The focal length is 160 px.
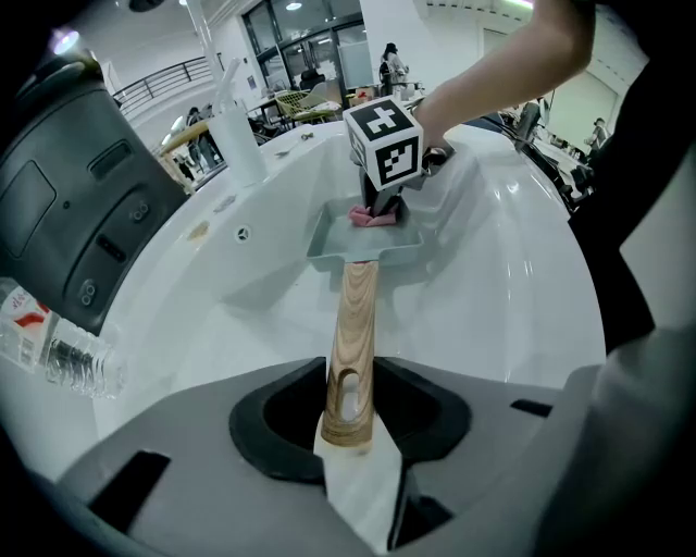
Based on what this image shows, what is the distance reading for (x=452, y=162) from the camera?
24.1cm

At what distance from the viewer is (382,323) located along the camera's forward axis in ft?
0.71

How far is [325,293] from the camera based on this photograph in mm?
262

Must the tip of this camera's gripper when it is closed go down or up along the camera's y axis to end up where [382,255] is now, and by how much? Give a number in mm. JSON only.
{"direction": "up", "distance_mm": 82}

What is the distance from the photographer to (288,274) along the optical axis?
287 millimetres

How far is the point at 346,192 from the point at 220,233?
28.8 centimetres

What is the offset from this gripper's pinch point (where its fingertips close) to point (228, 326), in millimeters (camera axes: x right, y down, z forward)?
(-143, 4, 45)

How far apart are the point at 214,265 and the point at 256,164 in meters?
0.17

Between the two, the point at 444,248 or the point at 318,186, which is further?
the point at 318,186

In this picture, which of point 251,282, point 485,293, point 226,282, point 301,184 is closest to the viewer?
point 485,293

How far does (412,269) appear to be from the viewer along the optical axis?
257 millimetres

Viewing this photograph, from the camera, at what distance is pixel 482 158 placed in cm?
18.4

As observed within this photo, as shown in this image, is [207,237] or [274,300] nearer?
[207,237]

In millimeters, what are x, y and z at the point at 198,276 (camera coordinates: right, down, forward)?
(-187, 1, 161)

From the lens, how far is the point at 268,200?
230 mm

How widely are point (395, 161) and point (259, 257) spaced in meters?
0.23

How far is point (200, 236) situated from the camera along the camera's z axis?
0.561 feet

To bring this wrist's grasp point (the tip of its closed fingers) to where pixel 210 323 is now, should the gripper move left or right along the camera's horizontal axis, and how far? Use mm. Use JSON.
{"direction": "left", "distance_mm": 181}

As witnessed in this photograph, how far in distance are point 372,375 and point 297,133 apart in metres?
0.51

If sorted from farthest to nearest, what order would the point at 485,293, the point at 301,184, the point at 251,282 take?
1. the point at 301,184
2. the point at 251,282
3. the point at 485,293

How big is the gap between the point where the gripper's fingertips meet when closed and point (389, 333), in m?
0.11

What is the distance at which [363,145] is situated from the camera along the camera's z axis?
0.465 ft

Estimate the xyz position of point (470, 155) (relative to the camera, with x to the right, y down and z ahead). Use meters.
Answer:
(0.213, -0.213, 0.208)

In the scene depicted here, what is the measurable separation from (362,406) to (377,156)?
0.22 metres

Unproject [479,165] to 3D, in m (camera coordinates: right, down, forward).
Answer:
(0.208, -0.177, 0.190)

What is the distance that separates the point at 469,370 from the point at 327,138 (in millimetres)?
473

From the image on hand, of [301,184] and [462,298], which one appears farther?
[301,184]
